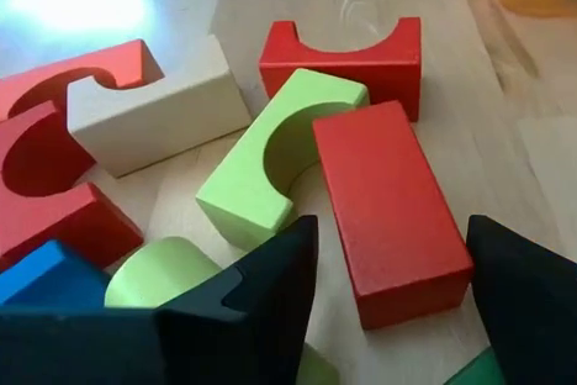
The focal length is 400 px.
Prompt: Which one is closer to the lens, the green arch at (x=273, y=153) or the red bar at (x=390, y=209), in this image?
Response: Closer: the red bar

